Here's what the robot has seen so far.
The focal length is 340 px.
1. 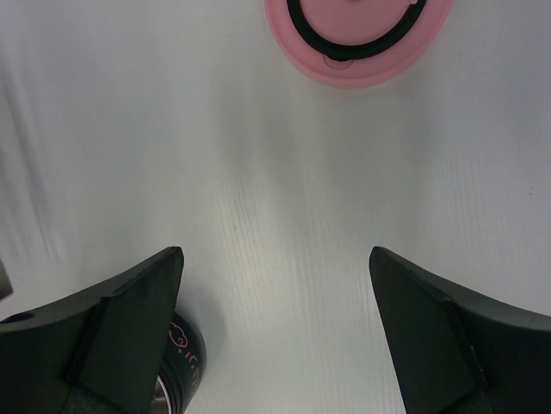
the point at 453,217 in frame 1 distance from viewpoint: 9.7 inches
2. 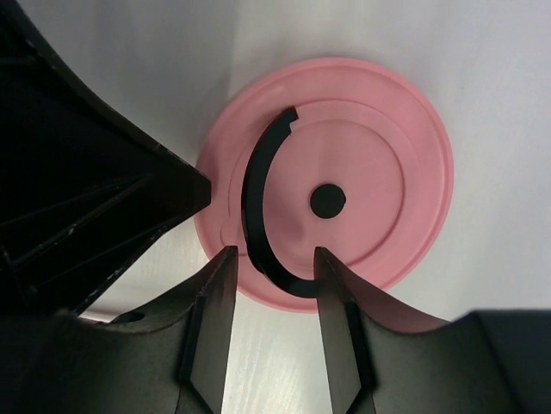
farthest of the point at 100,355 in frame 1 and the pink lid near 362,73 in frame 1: the pink lid near 362,73 in frame 1
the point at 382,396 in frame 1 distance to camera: 11.3 inches
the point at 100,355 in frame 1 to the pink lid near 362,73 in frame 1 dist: 8.5 inches
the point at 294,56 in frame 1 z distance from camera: 9.1 inches
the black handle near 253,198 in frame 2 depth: 5.6 inches
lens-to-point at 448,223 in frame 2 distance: 7.5 inches
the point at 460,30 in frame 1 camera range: 8.7 inches
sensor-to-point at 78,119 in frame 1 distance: 11.7 inches
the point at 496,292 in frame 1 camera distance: 9.8 inches
